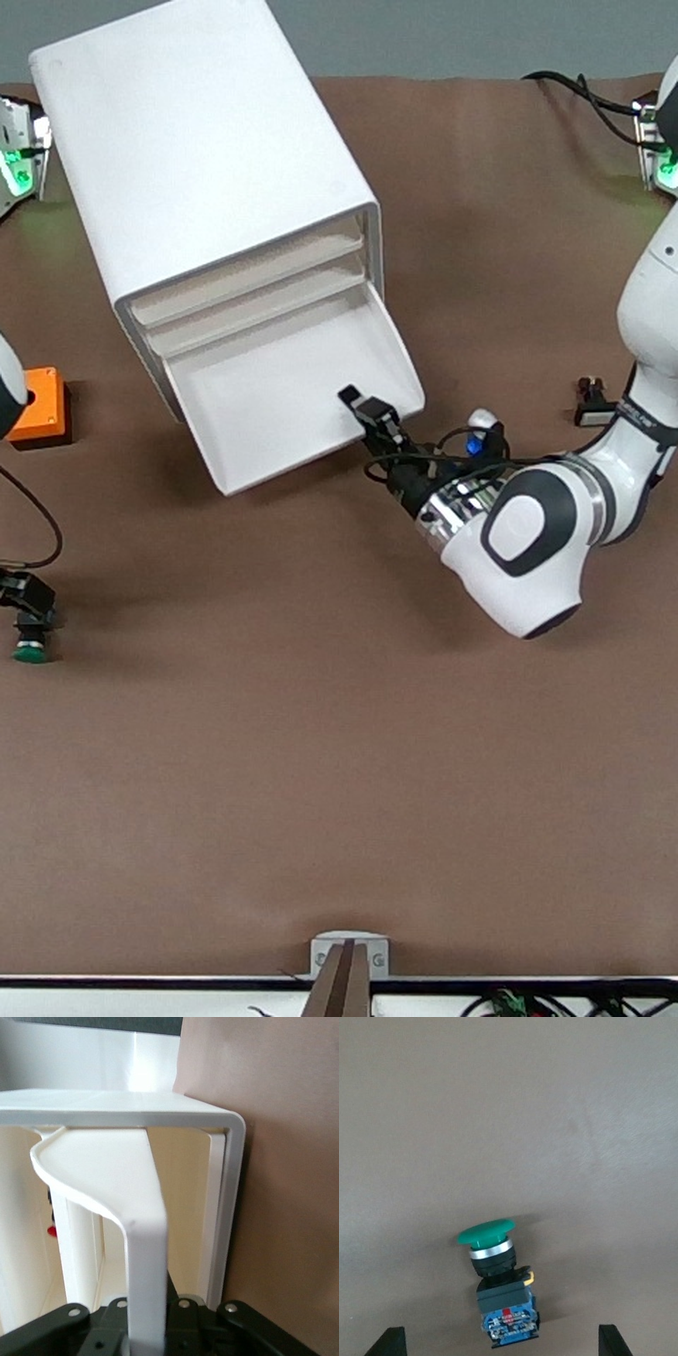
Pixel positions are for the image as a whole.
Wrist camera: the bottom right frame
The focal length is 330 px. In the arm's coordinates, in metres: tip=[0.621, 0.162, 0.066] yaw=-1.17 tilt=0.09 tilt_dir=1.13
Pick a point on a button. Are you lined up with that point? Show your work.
Button: at (503, 1293)
Where the gripper would land: (510, 1305)
Gap right in the image ~ -0.004 m
Gap up in the image ~ 0.007 m
Image right, in the arm's axes = (cos(yaw), sin(yaw)) = (cos(-1.17), sin(-1.17)) = (0.390, -0.921)
Image up, in the arm's axes = (-sin(yaw), cos(yaw)) = (0.921, 0.390)
Move = gap right * image right + gap up * image up = -0.004 * (0.390, -0.921) + 0.007 * (0.921, 0.390) = (0.005, 0.006) m
Goal = tip + move = (0.621, 0.162) + (0.005, 0.006) = (0.626, 0.168) m
Length of the move = sqrt(0.005**2 + 0.006**2) = 0.008 m
Lined up (within 0.02 m)? 0.008 < 0.02, so yes
